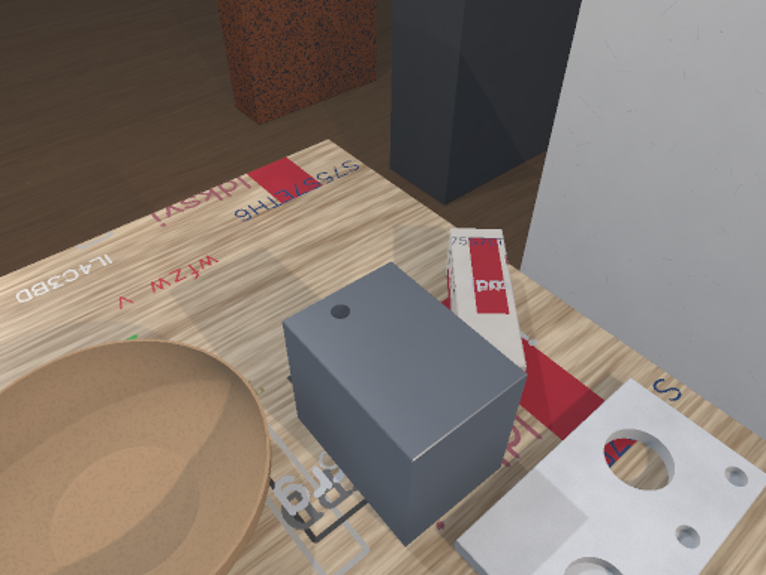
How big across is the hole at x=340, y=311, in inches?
About 0.4in
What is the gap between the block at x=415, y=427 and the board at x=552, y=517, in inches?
About 0.5in
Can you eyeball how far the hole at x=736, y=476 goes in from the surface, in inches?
About 0.2in
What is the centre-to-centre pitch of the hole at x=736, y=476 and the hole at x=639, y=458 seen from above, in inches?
About 1.8in
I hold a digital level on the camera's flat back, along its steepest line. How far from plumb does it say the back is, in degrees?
About 45 deg
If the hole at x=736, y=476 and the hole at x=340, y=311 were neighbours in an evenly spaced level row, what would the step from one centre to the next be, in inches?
About 7.7in
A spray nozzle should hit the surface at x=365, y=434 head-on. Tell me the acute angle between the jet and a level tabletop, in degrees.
About 0 deg
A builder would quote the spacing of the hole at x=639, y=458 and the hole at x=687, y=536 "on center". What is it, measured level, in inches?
About 1.6in
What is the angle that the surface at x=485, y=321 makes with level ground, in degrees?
About 0 deg
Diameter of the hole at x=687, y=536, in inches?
About 0.4in
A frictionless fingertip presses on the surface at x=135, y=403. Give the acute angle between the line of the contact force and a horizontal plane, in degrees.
About 59 deg
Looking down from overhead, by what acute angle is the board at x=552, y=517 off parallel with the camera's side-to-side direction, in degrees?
About 41 deg
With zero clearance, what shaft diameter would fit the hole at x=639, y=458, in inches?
About 1.3in
